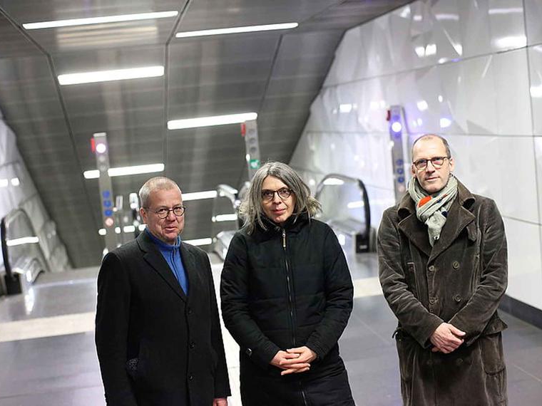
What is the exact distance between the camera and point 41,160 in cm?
1468

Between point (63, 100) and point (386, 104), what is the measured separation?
5.66 metres

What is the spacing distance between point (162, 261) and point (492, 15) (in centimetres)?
504

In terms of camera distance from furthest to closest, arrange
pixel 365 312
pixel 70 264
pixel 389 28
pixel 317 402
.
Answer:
pixel 70 264
pixel 389 28
pixel 365 312
pixel 317 402

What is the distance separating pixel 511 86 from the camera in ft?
22.6

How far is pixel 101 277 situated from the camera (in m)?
3.05

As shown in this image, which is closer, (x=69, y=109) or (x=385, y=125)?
(x=385, y=125)

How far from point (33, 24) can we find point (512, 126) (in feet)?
16.8

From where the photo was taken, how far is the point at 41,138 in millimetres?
13962

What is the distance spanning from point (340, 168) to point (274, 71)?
2.02 meters

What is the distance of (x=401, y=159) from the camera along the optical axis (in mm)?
10190

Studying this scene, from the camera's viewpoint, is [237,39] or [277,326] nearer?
[277,326]

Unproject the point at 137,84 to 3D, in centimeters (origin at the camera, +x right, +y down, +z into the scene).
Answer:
(-224, -200, 1309)

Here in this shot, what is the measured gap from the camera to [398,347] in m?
3.36

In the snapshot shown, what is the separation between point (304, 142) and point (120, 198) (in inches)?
153

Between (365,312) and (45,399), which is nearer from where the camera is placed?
(45,399)

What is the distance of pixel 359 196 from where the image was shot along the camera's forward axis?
11.5 m

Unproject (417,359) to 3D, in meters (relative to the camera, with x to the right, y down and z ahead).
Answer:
(0.61, 0.65, 3.24)

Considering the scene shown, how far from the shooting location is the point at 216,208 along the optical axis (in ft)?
49.3

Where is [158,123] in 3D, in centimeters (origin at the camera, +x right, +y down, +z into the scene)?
(-209, -148, 1451)

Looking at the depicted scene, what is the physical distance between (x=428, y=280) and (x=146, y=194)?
47.4 inches

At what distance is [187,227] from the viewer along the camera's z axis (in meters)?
21.1

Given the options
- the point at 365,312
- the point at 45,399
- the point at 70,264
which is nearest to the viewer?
the point at 45,399
